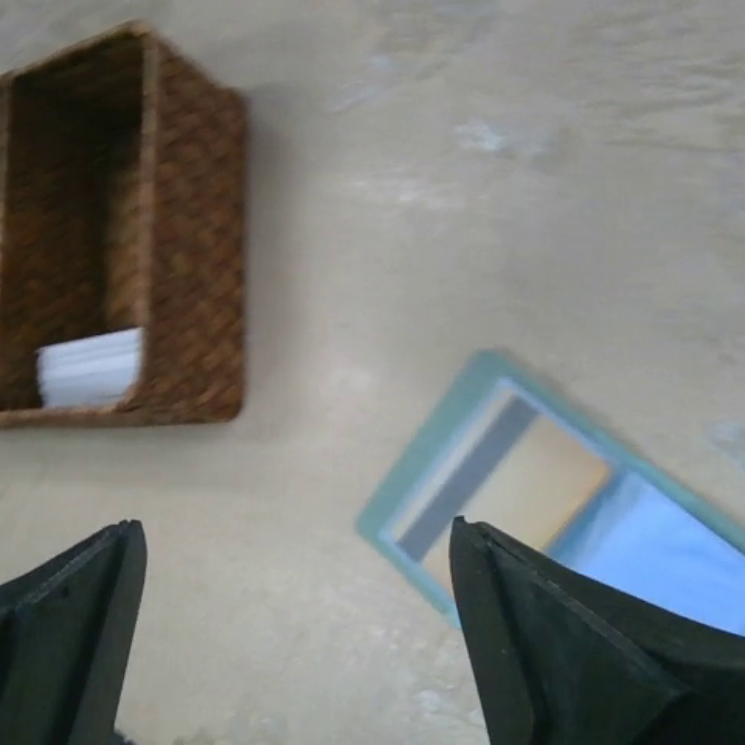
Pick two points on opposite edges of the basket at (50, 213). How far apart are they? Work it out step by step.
Real size ≈ 19.4 cm
Opposite edges: (45, 61), (45, 424)
Apparent size = 424 − 61 = 363 px
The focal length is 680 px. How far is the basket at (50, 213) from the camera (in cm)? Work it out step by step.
Depth = focal length × real size ÷ apparent size = 680 × 19.4 ÷ 363 = 36.3 cm
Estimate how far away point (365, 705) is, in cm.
31.3
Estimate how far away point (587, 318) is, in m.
0.28
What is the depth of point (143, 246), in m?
0.31
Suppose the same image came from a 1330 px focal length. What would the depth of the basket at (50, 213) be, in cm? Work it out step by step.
Depth = focal length × real size ÷ apparent size = 1330 × 19.4 ÷ 363 = 71.1 cm
